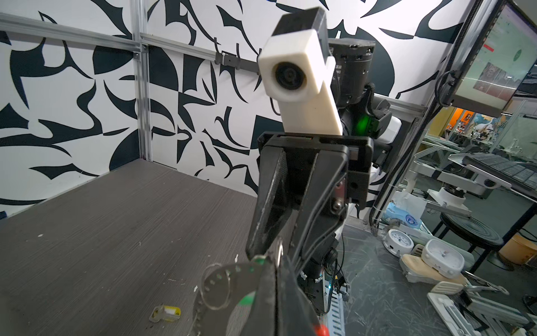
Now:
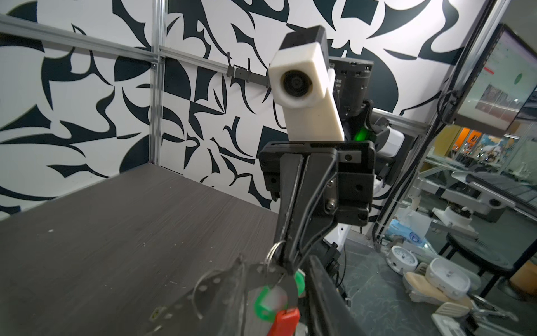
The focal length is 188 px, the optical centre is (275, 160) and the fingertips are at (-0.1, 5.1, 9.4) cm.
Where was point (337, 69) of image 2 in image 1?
[337, 54]
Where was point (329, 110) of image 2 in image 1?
[325, 103]
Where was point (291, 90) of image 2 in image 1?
[283, 82]
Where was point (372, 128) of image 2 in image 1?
[374, 114]
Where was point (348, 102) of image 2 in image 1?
[349, 89]
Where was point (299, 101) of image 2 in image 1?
[293, 95]
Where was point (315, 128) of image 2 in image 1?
[311, 122]
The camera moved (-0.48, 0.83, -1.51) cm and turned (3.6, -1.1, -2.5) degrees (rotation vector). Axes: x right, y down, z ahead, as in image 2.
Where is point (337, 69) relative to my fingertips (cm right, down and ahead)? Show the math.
Same point in image 1: (337, 54)
Lens distortion: small
Without the rotation = (337, 54) rotated by (-3.6, 1.1, 2.5) degrees = (343, 71)
Shift in x = 343 - 337 = 6 px, too small to triangulate
Estimated depth ≈ 19.5 cm
Right of the camera ≈ 6.4 cm
Down from the camera ≈ -8.9 cm
Offset = (right, down, depth) - fingertips = (6.4, -8.9, 19.5) - (-0.1, 5.1, 9.4) = (6.5, -14.0, 10.1) cm
Between the fingers? no
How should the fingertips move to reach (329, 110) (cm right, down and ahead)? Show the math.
Same point in image 1: (325, 103)
Lens distortion: small
Without the rotation = (325, 103) rotated by (-3.6, 1.1, 2.5) degrees = (330, 118)
Shift in y = 118 - 110 = 8 px, too small to triangulate
Estimated depth ≈ 14.3 cm
Right of the camera ≈ 4.1 cm
Down from the camera ≈ -3.6 cm
Offset = (right, down, depth) - fingertips = (4.1, -3.6, 14.3) - (-0.1, 5.1, 9.4) = (4.2, -8.7, 4.9) cm
Between the fingers? no
